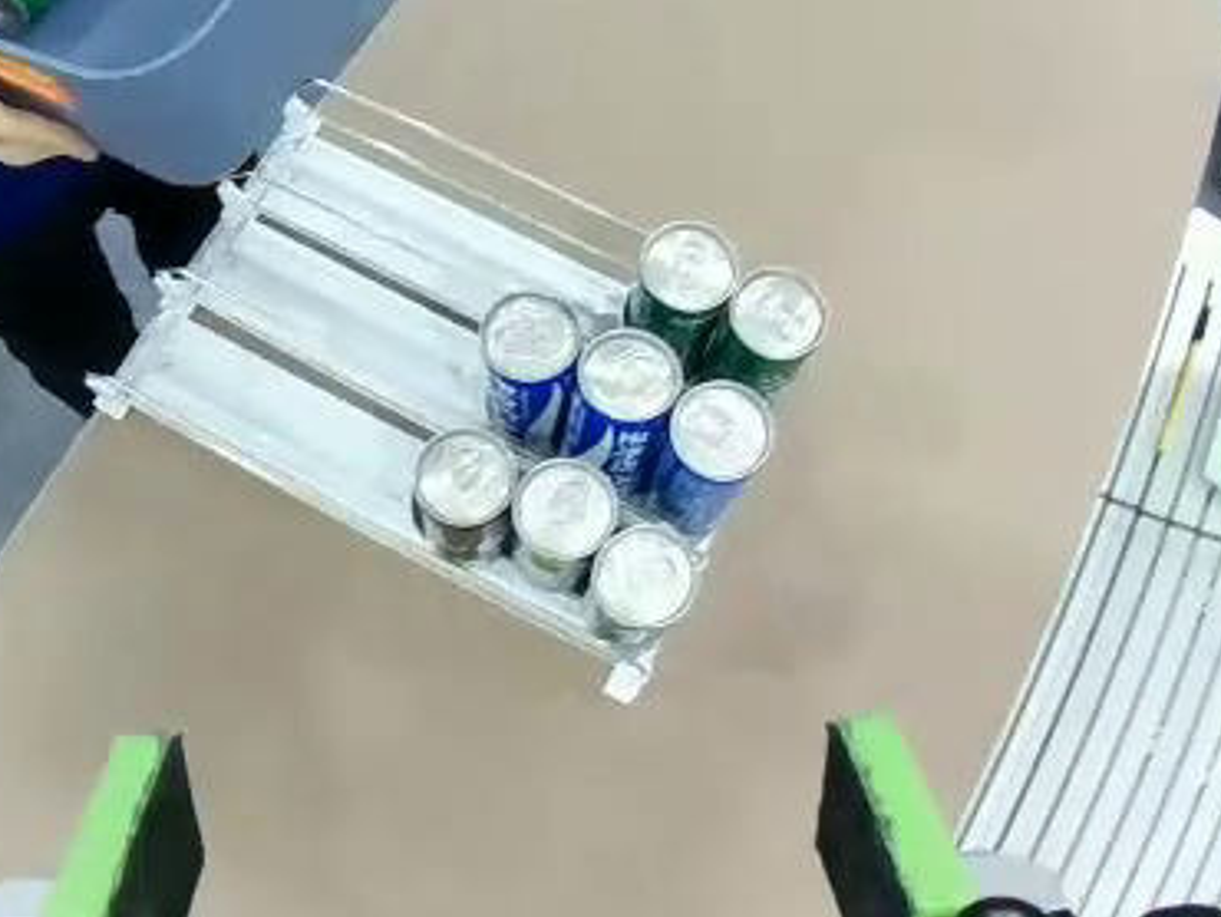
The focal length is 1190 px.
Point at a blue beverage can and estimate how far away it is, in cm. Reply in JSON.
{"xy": [625, 367], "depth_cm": 59.0}
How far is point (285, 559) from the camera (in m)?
0.702
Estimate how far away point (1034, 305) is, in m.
0.761
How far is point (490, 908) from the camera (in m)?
0.642
